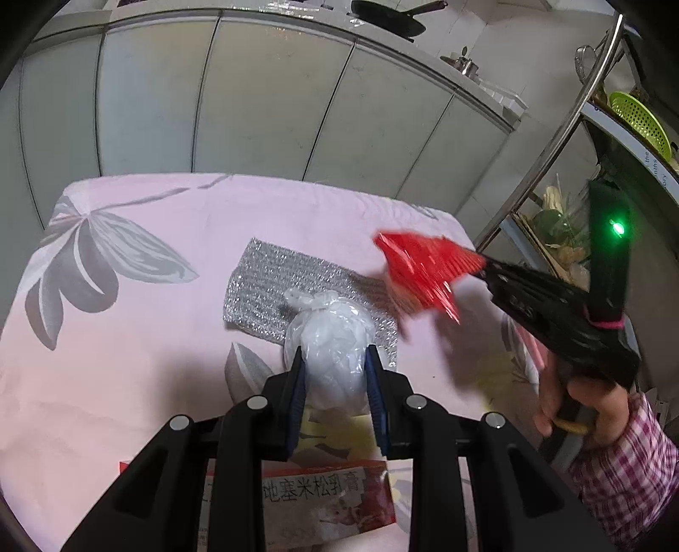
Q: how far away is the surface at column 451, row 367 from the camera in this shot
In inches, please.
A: Its depth is about 8.1 inches.
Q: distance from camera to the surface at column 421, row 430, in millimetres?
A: Roughly 63 millimetres from the viewpoint.
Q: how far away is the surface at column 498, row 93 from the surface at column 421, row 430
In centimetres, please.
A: It's about 122.3 centimetres.
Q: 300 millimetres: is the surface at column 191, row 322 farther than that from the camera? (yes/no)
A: No.
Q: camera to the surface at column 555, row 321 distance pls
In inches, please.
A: About 4.2 inches from the camera.
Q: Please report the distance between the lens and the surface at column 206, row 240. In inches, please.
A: Looks like 7.4 inches.
